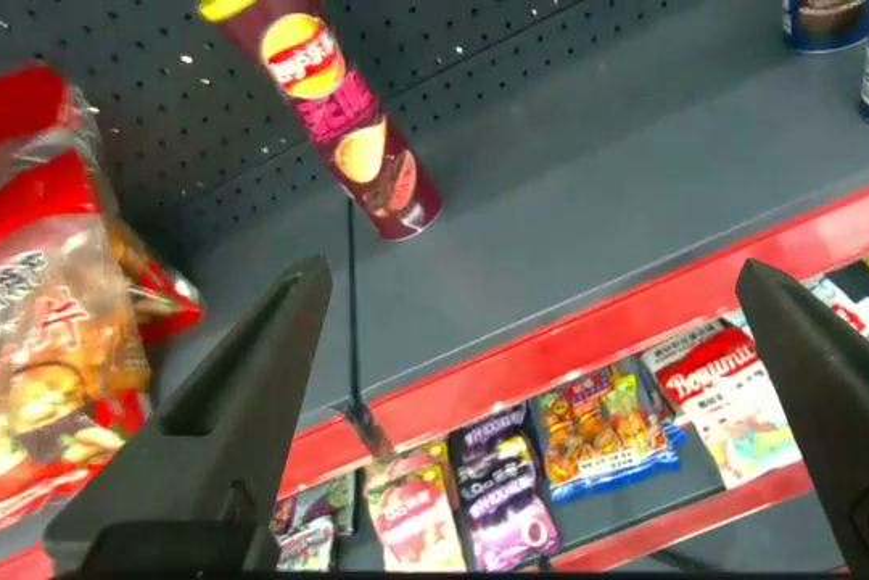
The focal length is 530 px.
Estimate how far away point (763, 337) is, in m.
0.115
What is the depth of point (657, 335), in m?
0.328
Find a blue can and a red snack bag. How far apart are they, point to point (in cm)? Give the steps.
Blue can: at (832, 34), depth ≈ 38.1 cm
Red snack bag: at (65, 355), depth ≈ 39.9 cm
Gap across the image ≈ 62.0 cm
Depth gap = 39.9 − 38.1 = 1.8 cm
Distance = √(gap across the image² + depth gap²) = √(62.0² + 1.8²) = 62.0 cm
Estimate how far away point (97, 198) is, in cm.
44.6
